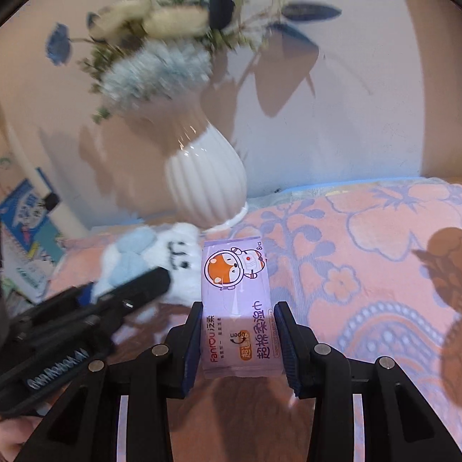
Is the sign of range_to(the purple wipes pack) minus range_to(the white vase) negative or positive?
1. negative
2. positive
1

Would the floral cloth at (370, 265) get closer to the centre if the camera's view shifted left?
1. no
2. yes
1

